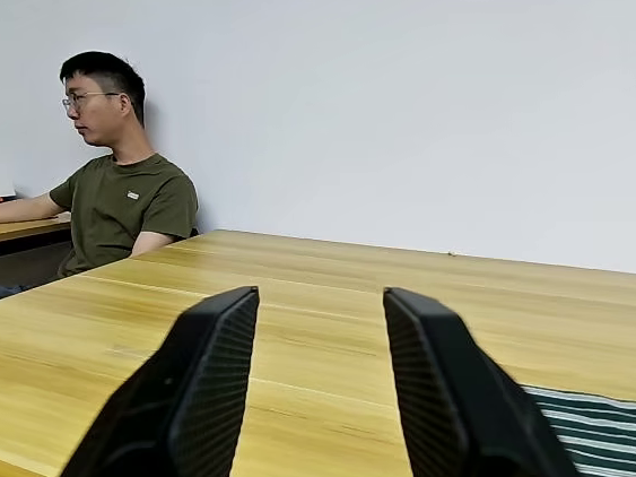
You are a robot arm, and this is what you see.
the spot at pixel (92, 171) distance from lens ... 0.932 meters
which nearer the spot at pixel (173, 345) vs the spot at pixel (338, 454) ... The spot at pixel (173, 345)
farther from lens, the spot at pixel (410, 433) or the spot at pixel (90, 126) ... The spot at pixel (90, 126)
